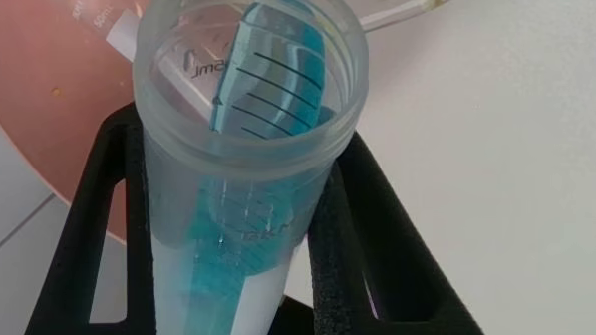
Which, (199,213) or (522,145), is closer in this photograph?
(199,213)

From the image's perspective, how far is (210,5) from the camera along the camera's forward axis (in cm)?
11.1

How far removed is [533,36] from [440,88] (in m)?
0.038

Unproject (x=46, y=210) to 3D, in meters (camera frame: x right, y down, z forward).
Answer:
(-0.171, 0.030, 0.417)

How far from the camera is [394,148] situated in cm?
27.5

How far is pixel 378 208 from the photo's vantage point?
102 millimetres

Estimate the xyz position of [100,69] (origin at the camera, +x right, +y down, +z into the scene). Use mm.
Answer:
(-85, -43, 268)

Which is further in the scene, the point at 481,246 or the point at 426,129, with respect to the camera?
the point at 481,246

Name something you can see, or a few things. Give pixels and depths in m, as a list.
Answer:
- pink bowl (9, 52): 0.242 m
- blue tube (250, 163): 0.096 m

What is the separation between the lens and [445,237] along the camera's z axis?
29.3cm

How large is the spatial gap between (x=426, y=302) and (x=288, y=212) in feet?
0.094

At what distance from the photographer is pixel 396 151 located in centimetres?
27.5

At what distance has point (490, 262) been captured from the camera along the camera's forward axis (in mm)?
289

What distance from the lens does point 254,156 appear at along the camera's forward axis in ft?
0.316

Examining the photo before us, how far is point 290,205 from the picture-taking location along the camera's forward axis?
0.106 m

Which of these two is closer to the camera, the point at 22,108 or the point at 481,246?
the point at 22,108

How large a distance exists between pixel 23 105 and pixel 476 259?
0.202 meters

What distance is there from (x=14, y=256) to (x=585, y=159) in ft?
1.088
